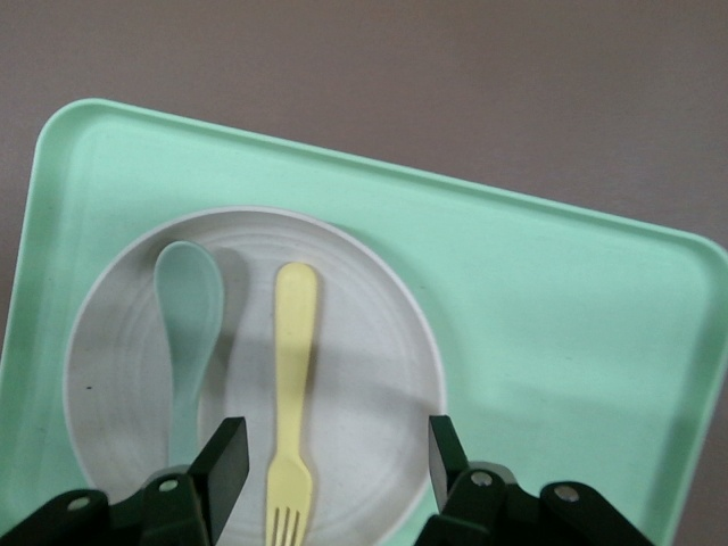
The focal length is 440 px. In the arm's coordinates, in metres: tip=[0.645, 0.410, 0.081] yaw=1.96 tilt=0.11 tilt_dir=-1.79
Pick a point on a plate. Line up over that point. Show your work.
Plate: pixel (364, 354)
Spot straight below the gripper: (359, 375)
Offset right in the picture: about 0.004 m
Offset up in the picture: about 0.012 m
Picture right, in the arm's axes = (cos(yaw), sin(yaw)) = (cos(1.96), sin(1.96)) = (-0.379, 0.925)
Picture up, in the arm's axes = (-sin(yaw), cos(yaw)) = (-0.925, -0.379)
Move = offset right * picture right + offset up * picture up = 0.004 * (-0.379, 0.925) + 0.012 * (-0.925, -0.379) = (-0.013, -0.001) m
Target = tip + move = (0.645, 0.410) + (-0.013, -0.001) = (0.632, 0.409) m
Distance to move = sqrt((-0.013)^2 + (-0.001)^2) = 0.013 m
Lined up to begin with (within 0.02 m)? 0.013 < 0.02, so yes
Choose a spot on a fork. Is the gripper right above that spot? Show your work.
Fork: pixel (294, 377)
Spot straight below the gripper: (359, 375)
Offset right in the picture: about -0.035 m
Offset up in the picture: about 0.000 m
Picture right, in the arm's axes = (cos(yaw), sin(yaw)) = (cos(1.96), sin(1.96)) = (-0.379, 0.925)
Picture up, in the arm's axes = (-sin(yaw), cos(yaw)) = (-0.925, -0.379)
Move = offset right * picture right + offset up * picture up = -0.035 * (-0.379, 0.925) + 0.000 * (-0.925, -0.379) = (0.013, -0.032) m
Target = tip + move = (0.645, 0.410) + (0.013, -0.032) = (0.658, 0.378) m
Distance to move = sqrt(0.013^2 + (-0.032)^2) = 0.035 m
Lined up (within 0.02 m)? 0.035 >= 0.02, so no
